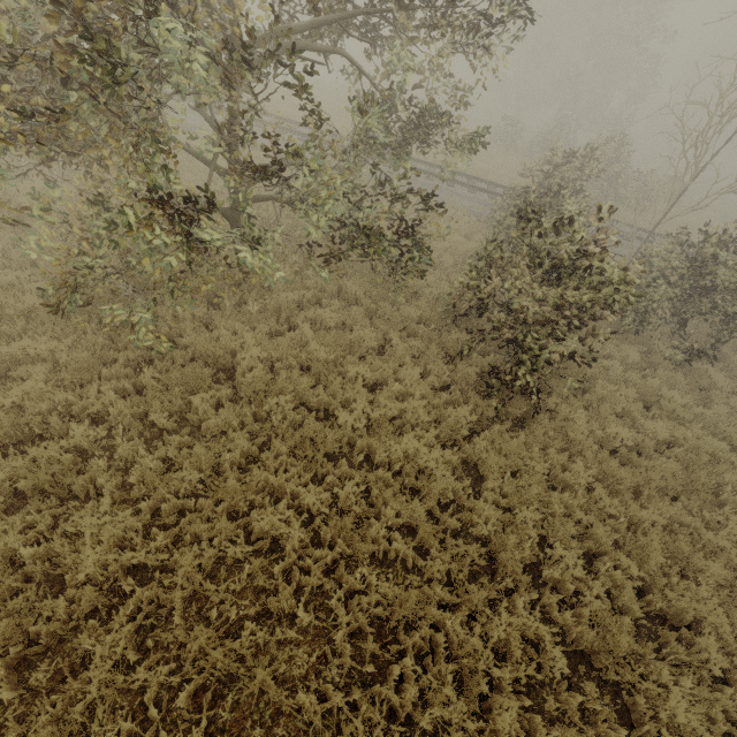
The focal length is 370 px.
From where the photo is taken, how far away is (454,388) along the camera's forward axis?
26.1ft

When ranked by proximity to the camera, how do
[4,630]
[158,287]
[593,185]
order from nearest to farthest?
[4,630]
[158,287]
[593,185]

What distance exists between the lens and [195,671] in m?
3.93

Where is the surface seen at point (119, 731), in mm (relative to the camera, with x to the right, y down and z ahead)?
(-2450, 3570, 3621)

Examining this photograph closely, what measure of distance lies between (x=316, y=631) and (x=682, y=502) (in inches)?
284

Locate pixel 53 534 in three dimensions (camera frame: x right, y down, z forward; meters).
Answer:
(-3.65, 1.93, 4.27)

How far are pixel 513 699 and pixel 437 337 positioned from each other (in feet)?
20.2

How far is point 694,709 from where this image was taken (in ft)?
14.7

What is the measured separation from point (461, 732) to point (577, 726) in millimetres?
1850

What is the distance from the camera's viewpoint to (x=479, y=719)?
428 centimetres

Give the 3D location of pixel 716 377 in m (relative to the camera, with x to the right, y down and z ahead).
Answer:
(9.28, 0.23, 9.82)

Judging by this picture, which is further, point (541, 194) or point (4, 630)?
point (541, 194)

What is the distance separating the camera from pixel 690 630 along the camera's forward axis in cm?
553

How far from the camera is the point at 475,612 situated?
493 centimetres

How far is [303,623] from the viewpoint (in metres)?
4.19

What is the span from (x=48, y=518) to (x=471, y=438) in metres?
6.59

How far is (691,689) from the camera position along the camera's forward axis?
4.80 m

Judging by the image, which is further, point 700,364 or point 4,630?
point 700,364

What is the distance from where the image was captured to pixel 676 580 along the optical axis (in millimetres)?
5605

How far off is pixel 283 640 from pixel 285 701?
0.63 meters

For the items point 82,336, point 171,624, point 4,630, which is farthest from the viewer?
point 82,336

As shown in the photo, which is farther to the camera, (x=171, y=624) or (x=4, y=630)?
(x=171, y=624)

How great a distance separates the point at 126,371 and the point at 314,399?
320 centimetres
